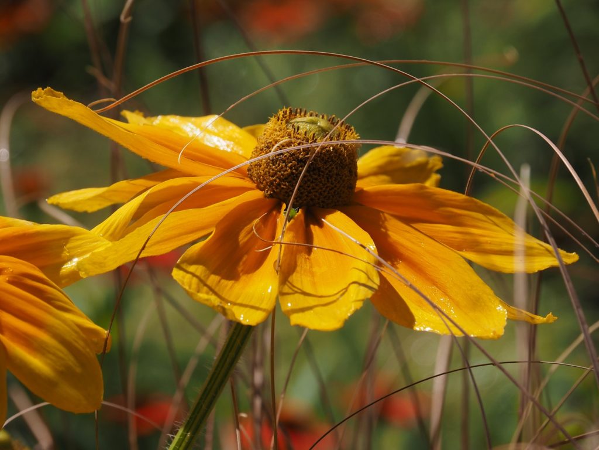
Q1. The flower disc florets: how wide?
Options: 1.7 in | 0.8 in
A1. 0.8 in

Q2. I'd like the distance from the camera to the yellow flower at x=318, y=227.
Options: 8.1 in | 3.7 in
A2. 8.1 in

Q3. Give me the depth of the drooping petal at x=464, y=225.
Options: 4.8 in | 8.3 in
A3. 8.3 in

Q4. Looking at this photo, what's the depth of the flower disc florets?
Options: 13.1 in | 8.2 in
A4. 8.2 in

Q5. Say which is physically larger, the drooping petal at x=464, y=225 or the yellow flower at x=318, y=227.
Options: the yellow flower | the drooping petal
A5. the yellow flower

